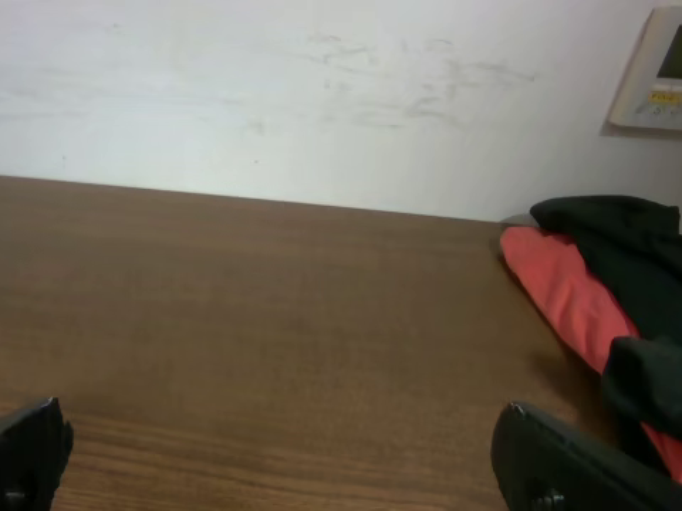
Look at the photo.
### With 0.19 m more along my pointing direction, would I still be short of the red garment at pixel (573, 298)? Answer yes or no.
yes

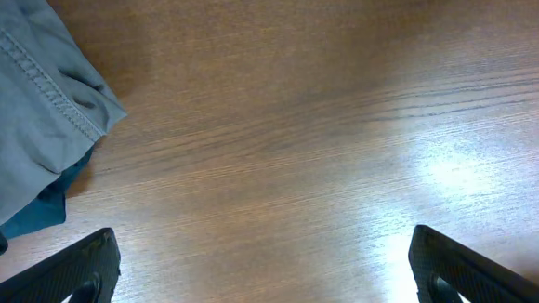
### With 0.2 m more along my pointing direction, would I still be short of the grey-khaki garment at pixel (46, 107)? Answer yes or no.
no

